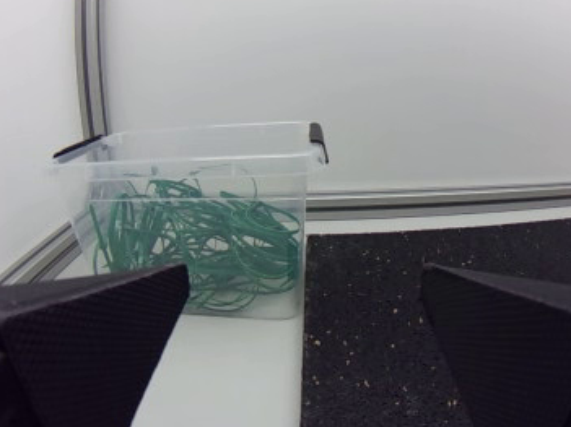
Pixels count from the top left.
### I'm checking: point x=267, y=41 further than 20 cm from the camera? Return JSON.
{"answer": true}

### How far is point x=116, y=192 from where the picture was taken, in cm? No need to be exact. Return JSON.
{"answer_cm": 32}

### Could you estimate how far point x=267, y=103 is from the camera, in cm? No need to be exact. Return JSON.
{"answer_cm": 59}

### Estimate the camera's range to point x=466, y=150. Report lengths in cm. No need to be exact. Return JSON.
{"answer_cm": 59}

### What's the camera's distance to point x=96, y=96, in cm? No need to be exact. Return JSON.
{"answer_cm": 56}

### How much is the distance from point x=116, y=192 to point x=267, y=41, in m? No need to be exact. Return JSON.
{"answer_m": 0.37}

